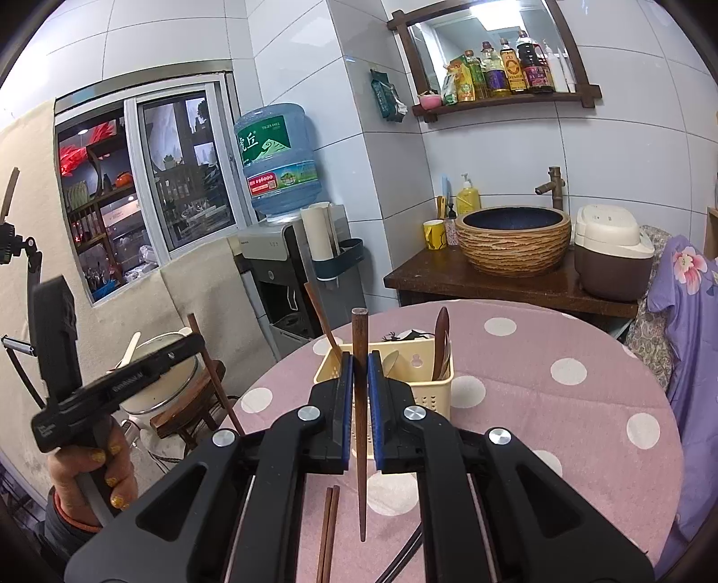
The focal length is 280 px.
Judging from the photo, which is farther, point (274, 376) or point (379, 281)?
point (379, 281)

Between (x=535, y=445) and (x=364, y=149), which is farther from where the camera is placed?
(x=364, y=149)

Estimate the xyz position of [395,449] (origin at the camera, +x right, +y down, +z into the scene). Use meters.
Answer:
(0.009, 0.043, 0.064)

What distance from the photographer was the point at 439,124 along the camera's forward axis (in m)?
0.970

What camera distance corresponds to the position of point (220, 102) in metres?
0.857

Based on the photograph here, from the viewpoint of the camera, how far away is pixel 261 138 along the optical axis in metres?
0.750

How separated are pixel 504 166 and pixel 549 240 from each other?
1.525 ft

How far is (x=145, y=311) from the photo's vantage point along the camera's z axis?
0.759 m

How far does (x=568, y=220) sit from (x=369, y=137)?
0.667 meters

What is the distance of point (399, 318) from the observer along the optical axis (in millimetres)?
652

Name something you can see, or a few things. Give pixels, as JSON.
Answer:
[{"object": "dark chopstick", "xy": [406, 558]}]

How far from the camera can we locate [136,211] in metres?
0.796

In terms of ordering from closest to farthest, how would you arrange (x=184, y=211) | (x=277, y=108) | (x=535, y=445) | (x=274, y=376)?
(x=535, y=445) < (x=274, y=376) < (x=277, y=108) < (x=184, y=211)

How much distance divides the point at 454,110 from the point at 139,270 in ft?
4.469

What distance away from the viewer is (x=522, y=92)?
638 mm

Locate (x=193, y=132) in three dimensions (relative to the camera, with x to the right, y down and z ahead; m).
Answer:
(-0.703, -0.662, 0.870)

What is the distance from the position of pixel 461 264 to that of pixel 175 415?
0.906m

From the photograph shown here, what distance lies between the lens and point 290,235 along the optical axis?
0.812 m
